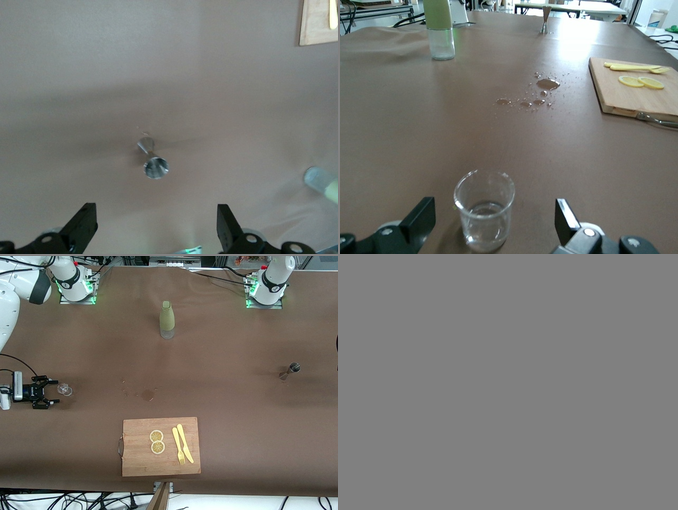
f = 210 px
measured fingertip distance to the jigger seen at x=154, y=161 (millimeters): 249
